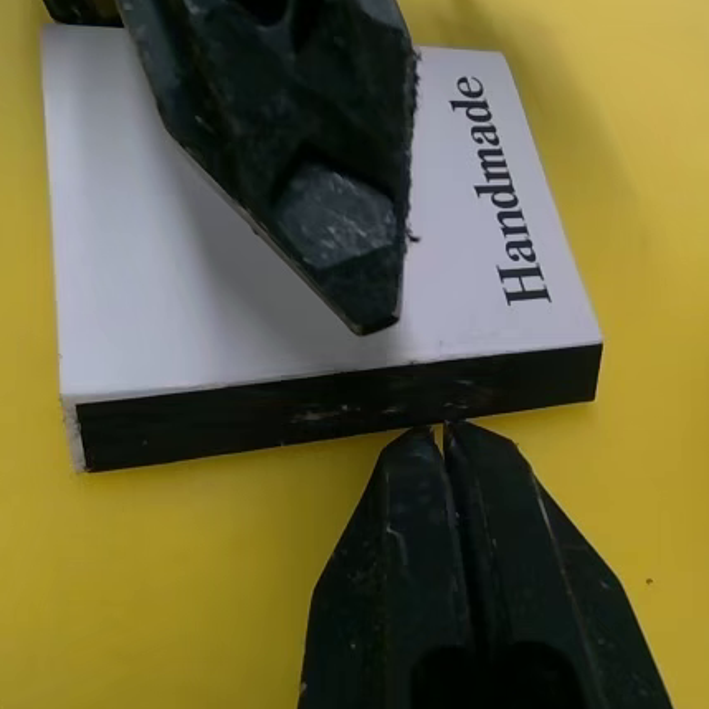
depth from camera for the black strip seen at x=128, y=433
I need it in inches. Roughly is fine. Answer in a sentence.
Seen from the camera, the black strip seen at x=128, y=433 lies at a depth of 3 inches.
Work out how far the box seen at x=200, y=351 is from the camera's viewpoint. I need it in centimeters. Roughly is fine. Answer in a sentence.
The box seen at x=200, y=351 appears at a camera distance of 9 centimeters.
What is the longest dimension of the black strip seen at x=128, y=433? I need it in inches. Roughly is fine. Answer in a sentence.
Taking its longest dimension, the black strip seen at x=128, y=433 measures about 3 inches.
